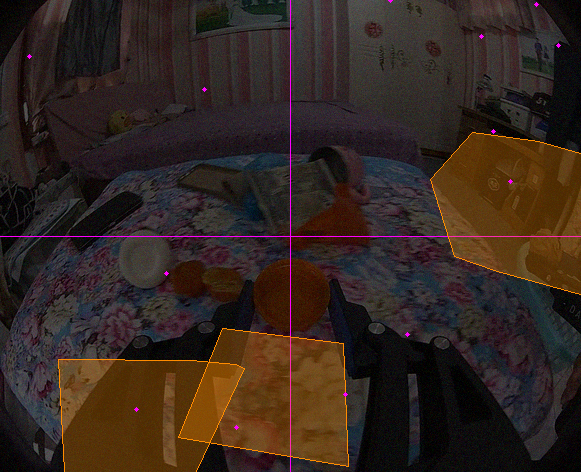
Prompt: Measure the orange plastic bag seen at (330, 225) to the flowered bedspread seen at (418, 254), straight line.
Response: 0.113 metres

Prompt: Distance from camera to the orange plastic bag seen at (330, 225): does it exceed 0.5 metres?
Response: no

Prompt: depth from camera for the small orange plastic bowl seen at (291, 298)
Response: 0.113 metres

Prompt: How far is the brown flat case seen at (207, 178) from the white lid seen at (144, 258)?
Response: 0.230 metres

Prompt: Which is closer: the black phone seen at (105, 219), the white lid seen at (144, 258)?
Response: the white lid

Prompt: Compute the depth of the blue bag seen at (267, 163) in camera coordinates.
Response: 0.281 metres

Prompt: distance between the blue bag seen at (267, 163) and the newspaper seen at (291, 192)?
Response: 0.055 metres

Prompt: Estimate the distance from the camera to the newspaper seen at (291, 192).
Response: 0.262 metres

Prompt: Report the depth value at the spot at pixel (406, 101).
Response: 1.945 metres

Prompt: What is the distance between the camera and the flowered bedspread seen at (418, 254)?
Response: 0.230 metres

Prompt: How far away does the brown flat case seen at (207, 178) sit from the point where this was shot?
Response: 0.385 metres

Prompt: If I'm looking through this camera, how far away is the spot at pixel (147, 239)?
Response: 0.194 metres

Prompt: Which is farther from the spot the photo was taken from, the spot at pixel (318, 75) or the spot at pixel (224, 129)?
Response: the spot at pixel (318, 75)

